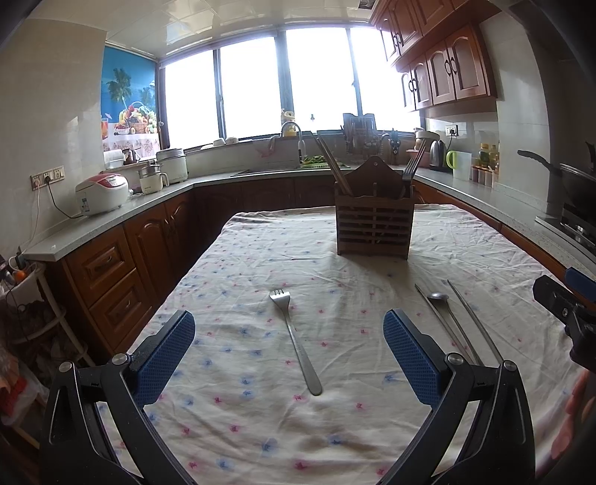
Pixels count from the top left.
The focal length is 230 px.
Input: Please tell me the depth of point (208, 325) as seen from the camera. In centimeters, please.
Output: I'd say 28.2 cm.
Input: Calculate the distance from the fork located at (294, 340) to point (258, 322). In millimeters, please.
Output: Roughly 57 mm.
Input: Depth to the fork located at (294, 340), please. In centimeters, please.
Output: It's about 25.3 cm away.
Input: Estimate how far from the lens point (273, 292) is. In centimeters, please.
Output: The depth is 34.3 cm.
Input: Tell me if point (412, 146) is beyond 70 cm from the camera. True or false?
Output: true
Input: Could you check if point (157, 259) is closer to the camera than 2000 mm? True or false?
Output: true
